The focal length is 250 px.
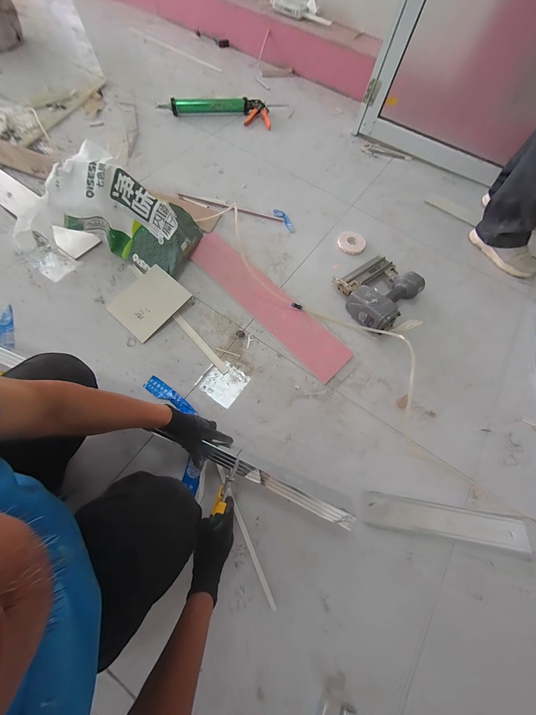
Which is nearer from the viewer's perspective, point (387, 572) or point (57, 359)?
point (57, 359)

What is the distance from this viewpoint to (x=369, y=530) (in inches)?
25.08

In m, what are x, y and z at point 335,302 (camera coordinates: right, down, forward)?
(0.243, -0.198, 0.907)

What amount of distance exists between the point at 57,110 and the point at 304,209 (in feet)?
3.883

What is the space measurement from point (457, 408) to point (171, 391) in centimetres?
85.3

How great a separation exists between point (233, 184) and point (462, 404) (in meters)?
1.195

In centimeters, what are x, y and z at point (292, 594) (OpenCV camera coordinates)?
(5.4, 52.9, 56.8)

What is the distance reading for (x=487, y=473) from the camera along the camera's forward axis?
0.699 meters

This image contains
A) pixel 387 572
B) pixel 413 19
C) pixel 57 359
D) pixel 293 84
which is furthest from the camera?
pixel 293 84

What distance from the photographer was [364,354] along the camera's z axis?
83.0cm

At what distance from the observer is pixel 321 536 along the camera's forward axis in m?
0.619

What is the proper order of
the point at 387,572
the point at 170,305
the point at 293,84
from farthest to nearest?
the point at 293,84, the point at 170,305, the point at 387,572

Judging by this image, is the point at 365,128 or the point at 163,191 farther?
the point at 365,128

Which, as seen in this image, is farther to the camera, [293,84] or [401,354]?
[293,84]

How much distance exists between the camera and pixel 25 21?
127.0 cm

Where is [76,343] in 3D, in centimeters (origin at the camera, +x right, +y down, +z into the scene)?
(-56.4, -4.1, 74.8)

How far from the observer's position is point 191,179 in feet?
3.559

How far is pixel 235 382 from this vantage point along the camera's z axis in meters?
0.766

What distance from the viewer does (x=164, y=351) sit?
786mm

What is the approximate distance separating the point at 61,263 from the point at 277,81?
1472 mm

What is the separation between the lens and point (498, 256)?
946mm

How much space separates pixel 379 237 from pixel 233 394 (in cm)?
85.4

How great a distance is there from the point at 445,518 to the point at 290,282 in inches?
32.68
